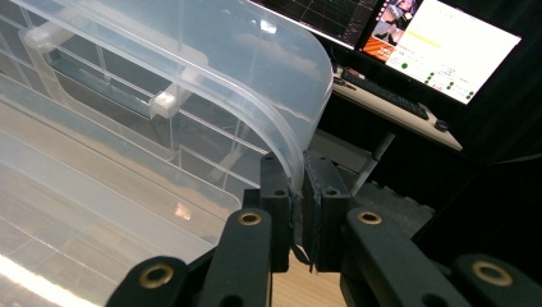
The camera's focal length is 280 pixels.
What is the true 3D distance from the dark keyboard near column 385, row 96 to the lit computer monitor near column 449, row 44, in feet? 1.4
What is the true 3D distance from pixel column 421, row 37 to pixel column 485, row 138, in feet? 3.3
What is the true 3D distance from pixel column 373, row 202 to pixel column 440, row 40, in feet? 3.6
